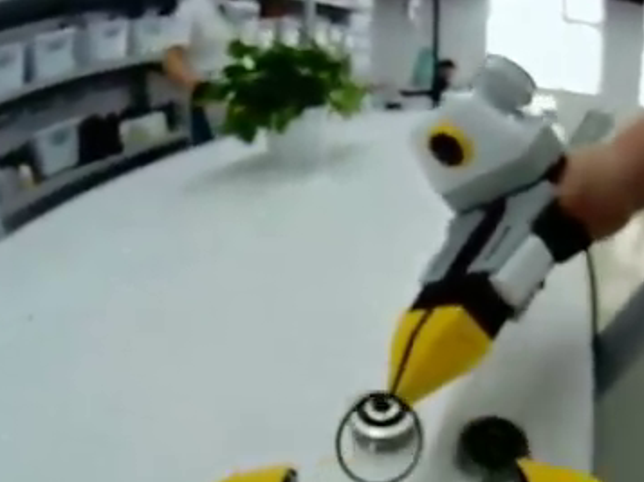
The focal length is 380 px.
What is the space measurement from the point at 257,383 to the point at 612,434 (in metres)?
0.28

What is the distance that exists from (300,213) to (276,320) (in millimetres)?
258

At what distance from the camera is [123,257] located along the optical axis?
1.707 feet

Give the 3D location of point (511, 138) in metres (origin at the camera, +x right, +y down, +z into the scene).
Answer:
(0.095, -0.056, 0.177)

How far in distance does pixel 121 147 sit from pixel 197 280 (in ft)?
7.04

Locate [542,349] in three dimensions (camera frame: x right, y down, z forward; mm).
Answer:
(173, 84, 259)

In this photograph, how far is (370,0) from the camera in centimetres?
386.3

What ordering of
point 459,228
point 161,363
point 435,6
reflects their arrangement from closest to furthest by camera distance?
point 459,228 → point 161,363 → point 435,6

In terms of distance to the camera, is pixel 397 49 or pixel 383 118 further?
pixel 397 49

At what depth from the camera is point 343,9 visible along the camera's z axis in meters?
3.56

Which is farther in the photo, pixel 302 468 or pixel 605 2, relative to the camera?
pixel 605 2

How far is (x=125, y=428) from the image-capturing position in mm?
238

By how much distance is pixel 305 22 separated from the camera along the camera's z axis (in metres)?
3.02

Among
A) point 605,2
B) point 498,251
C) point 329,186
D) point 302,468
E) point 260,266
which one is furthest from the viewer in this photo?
point 605,2

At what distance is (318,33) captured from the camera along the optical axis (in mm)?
3340

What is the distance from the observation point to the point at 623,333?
237 millimetres

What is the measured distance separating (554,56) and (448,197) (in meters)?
4.91

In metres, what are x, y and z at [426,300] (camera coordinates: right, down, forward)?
(0.054, 0.030, 0.191)

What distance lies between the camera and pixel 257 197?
26.61 inches

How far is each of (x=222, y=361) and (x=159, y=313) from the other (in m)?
0.12

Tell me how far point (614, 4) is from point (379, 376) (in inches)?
209.07

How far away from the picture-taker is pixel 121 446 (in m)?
0.22

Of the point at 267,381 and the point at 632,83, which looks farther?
the point at 632,83
